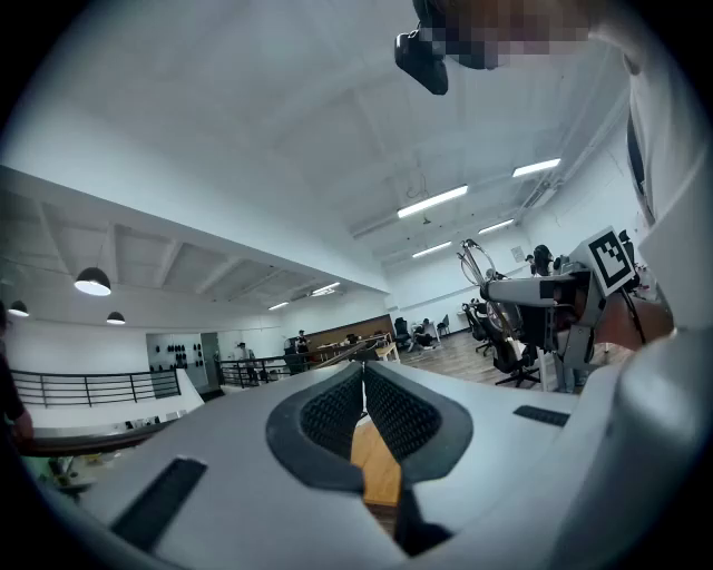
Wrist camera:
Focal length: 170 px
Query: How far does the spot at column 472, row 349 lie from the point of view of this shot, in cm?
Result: 336.3 cm from the camera.
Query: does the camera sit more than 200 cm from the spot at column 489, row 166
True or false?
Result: true
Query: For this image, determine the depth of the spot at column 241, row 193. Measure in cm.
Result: Somewhere near 123.7 cm.
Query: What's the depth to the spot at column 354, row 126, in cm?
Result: I'd say 176.9 cm.
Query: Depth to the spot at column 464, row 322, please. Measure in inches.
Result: I'd say 192.7 in.
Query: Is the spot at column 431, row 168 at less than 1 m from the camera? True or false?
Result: false
